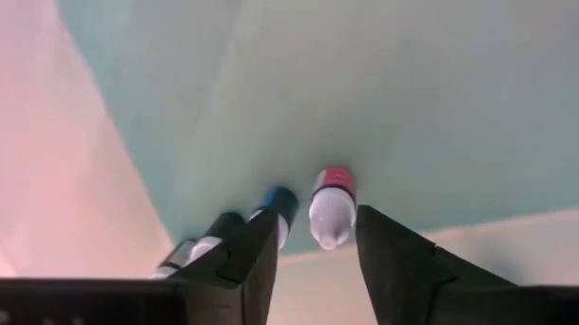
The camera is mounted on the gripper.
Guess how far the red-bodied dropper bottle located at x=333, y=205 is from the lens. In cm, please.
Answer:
11.6
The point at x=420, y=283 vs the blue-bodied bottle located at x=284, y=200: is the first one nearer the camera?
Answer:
yes
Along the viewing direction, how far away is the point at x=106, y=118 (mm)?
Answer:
158
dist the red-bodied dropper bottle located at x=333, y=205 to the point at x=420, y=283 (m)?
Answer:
0.055
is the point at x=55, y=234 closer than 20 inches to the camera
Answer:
yes
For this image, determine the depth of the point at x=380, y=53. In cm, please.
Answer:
12.3
